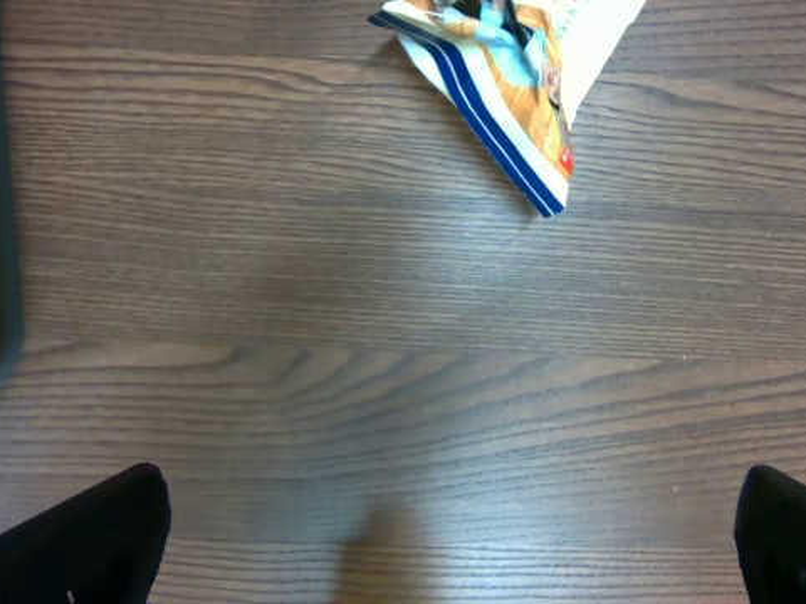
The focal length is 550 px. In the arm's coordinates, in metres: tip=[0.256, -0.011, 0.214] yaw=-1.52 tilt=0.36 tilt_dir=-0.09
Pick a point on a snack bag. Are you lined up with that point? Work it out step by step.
Snack bag: at (511, 56)
Going straight down, the gripper lands at: (421, 323)
Gap right in the image ≈ 0.039 m
Gap up in the image ≈ 0.130 m
Image right, in the arm's axes = (cos(yaw), sin(yaw)) = (cos(-1.52), sin(-1.52)) = (0.051, -0.999)
Image up, in the arm's axes = (-sin(yaw), cos(yaw)) = (0.999, 0.051)
Move = gap right · image right + gap up · image up = 0.039 · (0.051, -0.999) + 0.130 · (0.999, 0.051) = (0.132, -0.032) m
Target = tip + move = (0.256, -0.011) + (0.132, -0.032) = (0.388, -0.043) m
Length of the move = √(0.132² + (-0.032)²) = 0.136 m
Lined up (within 0.02 m)? 0.136 ≥ 0.02, so no
